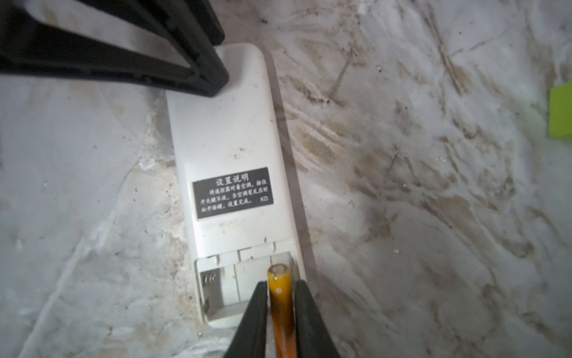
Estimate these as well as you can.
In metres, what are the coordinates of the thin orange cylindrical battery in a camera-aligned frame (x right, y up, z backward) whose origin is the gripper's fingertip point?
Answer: (0.001, 0.003, 0.010)
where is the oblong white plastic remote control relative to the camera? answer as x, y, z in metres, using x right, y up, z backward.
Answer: (-0.026, 0.017, -0.099)
